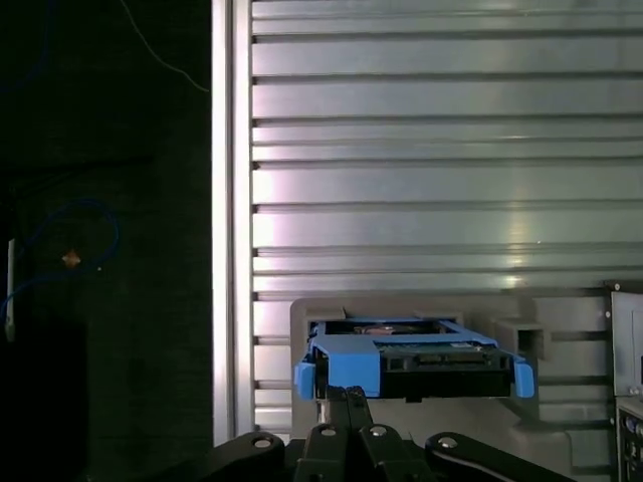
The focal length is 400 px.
[request] Depth check: is the spot at (x=152, y=280) in front of the spot at (x=520, y=166) from the camera's point of view? (yes/no)
[reply] no
[request] Depth check: is the spot at (x=10, y=116) in front of the spot at (x=215, y=183) from the camera's point of view? (yes/no)
[reply] no
[request] Quick sanity check: the spot at (x=294, y=140) more than 10 centimetres out from the camera? (yes/no)
[reply] yes
[request] Find the distance between the spot at (x=335, y=277) and the camera.
[reply] 36.0 centimetres
[request] What distance is the spot at (x=358, y=71) from the camera at?
[reply] 36.4 centimetres
[request] Kindly provide the distance between the spot at (x=358, y=71) and the spot at (x=520, y=166).
[reply] 17.2 centimetres
